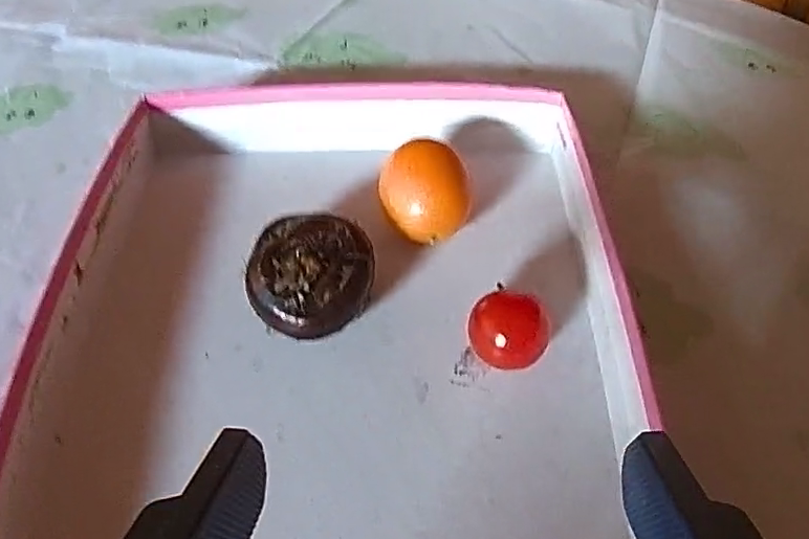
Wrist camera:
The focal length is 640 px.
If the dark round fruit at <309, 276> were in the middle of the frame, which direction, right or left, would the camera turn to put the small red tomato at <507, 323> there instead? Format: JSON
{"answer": "right"}

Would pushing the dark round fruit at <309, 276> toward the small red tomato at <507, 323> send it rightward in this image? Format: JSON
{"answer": "yes"}

